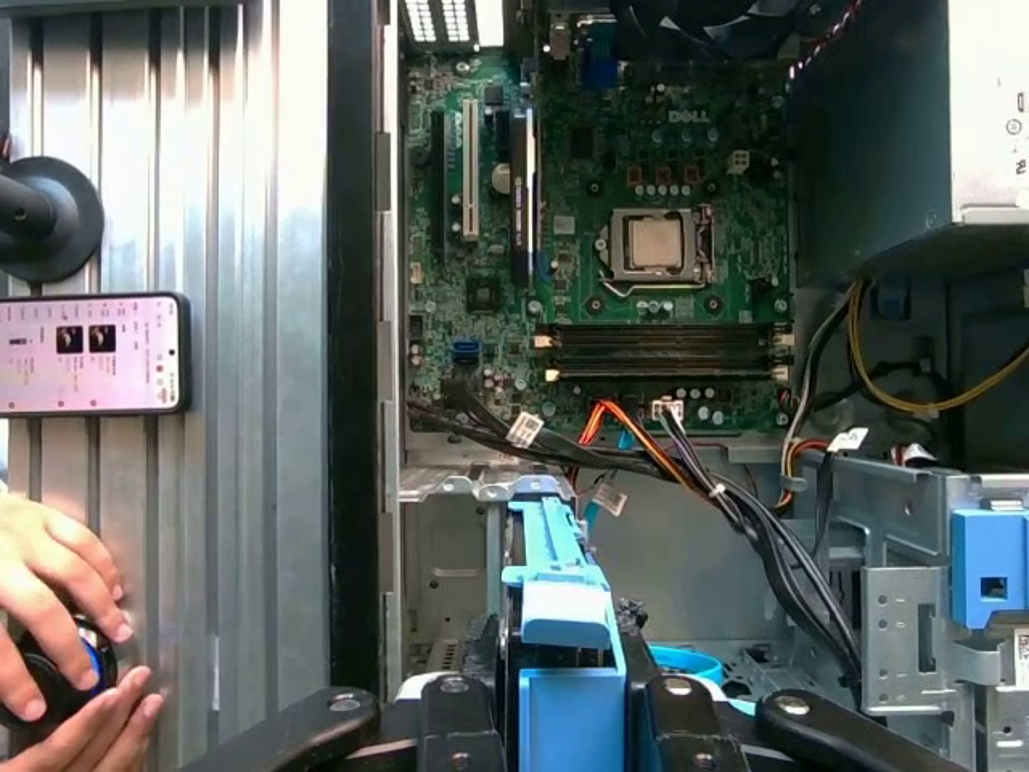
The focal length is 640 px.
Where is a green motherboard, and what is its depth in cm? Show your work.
Position in the image: (684, 145)
Edges: (409, 242), (788, 246)
Size in the image = sqrt((788 - 409)^2 + (246 - 242)^2) = 379 px
Actual size ≈ 24.2 cm
Depth = focal length * actual size / size in the image = 640 * 24.2 / 379 = 40.9 cm
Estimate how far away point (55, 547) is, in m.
0.39
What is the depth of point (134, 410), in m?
0.41
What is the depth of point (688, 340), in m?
0.40
